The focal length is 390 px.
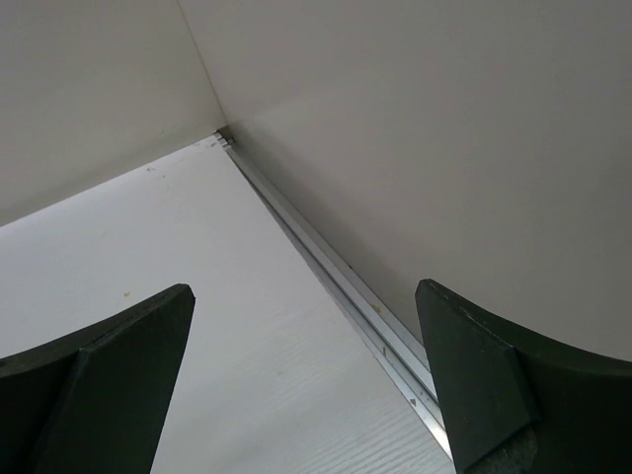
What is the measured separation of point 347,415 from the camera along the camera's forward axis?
257 mm

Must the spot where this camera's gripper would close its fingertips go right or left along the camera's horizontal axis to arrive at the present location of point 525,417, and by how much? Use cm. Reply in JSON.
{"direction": "right", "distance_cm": 4.4}

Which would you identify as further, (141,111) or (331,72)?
(141,111)

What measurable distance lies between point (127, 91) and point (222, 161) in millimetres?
177

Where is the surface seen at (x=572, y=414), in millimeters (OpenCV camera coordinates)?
(39, 27, 59)

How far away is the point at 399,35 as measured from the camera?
0.588ft

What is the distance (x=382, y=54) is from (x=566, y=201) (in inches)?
4.46

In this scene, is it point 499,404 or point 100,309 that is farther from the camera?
point 100,309

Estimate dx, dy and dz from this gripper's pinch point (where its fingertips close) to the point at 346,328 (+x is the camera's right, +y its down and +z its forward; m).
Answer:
(0.027, 0.050, 0.158)

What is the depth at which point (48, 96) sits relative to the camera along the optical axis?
518 millimetres

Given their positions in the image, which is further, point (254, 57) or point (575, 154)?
point (254, 57)

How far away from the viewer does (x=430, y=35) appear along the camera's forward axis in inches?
6.38

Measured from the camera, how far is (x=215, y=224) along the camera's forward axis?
17.47 inches

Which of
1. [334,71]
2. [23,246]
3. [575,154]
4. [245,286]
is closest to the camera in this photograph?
[575,154]

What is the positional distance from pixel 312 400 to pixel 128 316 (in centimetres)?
19.3

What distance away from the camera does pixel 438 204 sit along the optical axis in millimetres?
216

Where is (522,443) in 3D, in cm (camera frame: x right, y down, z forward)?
(3.9, 3.9, 7.4)

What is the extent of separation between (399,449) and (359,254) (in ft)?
0.541

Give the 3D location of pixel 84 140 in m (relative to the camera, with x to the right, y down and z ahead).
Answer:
(-0.343, -0.146, 0.567)

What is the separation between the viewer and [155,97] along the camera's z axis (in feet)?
1.912

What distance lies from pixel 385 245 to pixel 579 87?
0.193 m

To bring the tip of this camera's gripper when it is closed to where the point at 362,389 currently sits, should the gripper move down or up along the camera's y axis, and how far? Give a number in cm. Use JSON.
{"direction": "down", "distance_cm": 8.4}

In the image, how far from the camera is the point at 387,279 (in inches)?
12.59

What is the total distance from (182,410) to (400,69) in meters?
0.269

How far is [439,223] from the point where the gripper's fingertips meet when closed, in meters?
0.110

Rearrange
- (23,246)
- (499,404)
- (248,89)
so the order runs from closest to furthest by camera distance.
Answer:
(499,404)
(248,89)
(23,246)

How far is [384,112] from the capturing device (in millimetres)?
219
